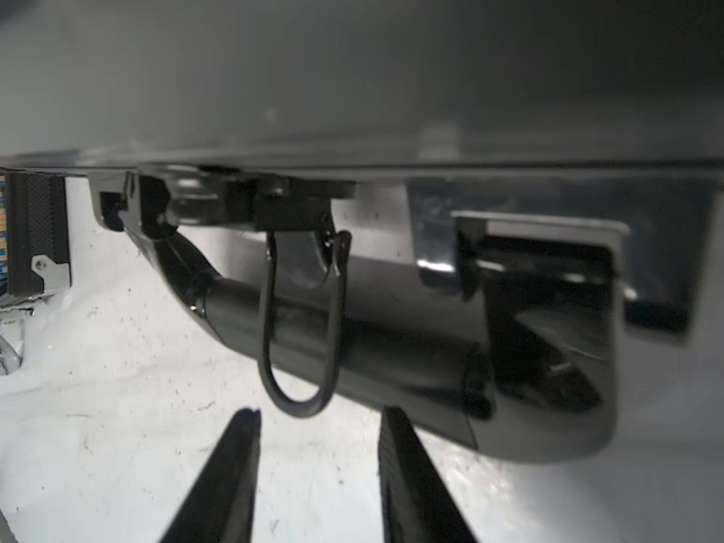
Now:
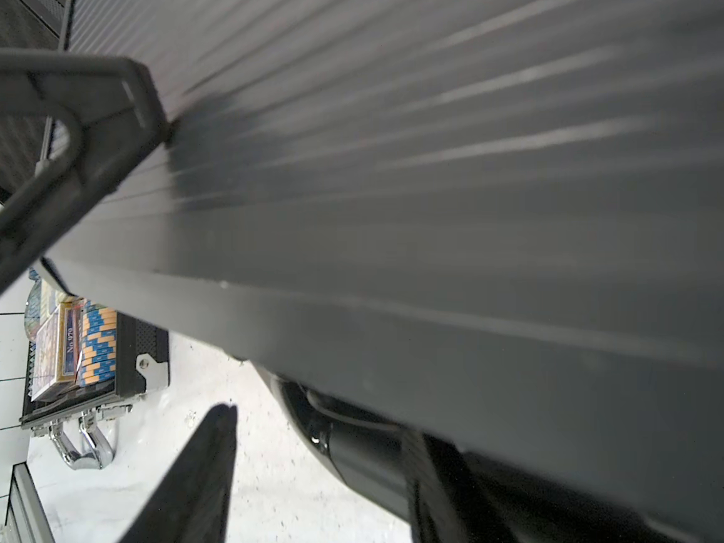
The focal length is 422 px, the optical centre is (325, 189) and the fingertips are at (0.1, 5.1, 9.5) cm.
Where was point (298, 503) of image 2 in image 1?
[191, 371]
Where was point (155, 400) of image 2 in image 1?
[58, 302]
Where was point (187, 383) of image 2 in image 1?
[88, 281]
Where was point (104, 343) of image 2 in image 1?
out of view
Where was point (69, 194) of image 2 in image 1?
out of view
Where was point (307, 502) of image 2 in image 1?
[198, 369]
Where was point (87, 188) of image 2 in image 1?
out of view
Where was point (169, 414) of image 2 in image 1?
[73, 313]
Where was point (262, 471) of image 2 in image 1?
[159, 350]
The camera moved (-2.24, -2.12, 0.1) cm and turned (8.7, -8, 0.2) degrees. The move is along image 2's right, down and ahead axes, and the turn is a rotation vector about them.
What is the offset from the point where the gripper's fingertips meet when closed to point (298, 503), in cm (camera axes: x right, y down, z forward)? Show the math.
Same point in image 1: (191, 371)
Lens distortion: small, but non-square pixels can throw off triangulation
Depth by eye ≈ 18.1 cm
Right of the camera ≈ -1.2 cm
Down from the camera ≈ 12.6 cm
From the fingertips = (right, down, depth) − fingertips = (-1.2, 12.6, 18.1) − (0.1, 5.1, 9.5) = (-1.3, 7.5, 8.6) cm
Between the fingers? no
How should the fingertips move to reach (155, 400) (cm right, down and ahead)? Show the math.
Same point in image 1: (58, 302)
Lens distortion: small, but non-square pixels can throw off triangulation
Depth by eye ≈ 30.2 cm
Right of the camera ≈ -12.2 cm
Down from the camera ≈ 14.1 cm
From the fingertips = (right, down, depth) − fingertips = (-12.2, 14.1, 30.2) − (0.1, 5.1, 9.5) = (-12.3, 9.0, 20.7) cm
Between the fingers? no
